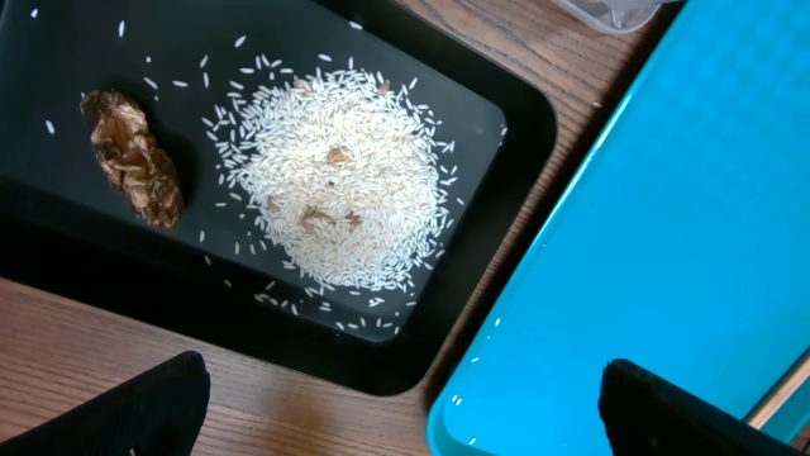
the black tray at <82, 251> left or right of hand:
left
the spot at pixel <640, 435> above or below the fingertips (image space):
below
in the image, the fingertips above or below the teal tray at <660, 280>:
below
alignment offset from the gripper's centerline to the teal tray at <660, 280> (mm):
right: 178, down: 86
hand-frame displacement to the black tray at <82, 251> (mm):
left: 172, down: 34, forward: 118
